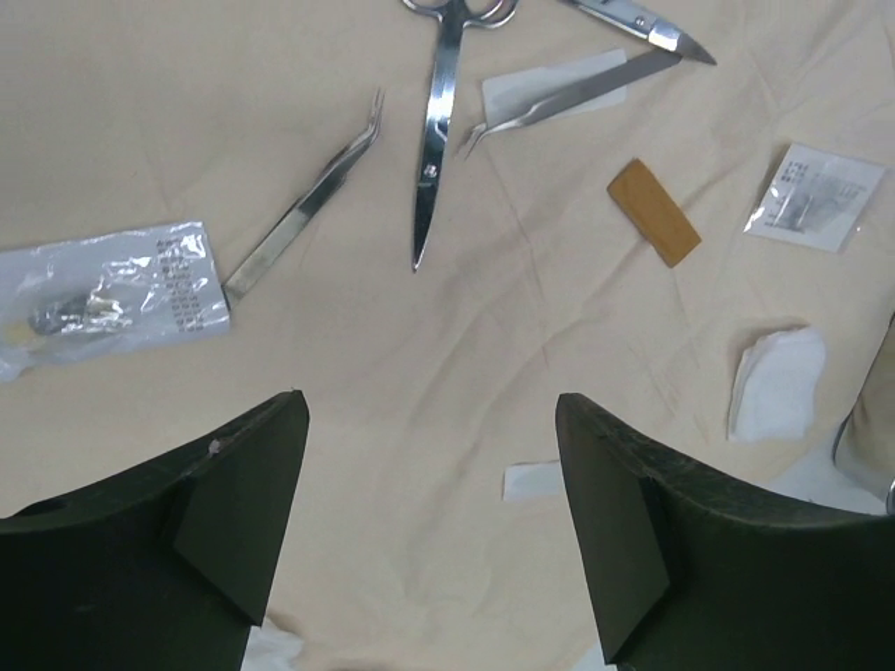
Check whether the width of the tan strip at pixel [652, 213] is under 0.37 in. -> no
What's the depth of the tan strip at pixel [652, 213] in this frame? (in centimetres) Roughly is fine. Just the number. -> 27
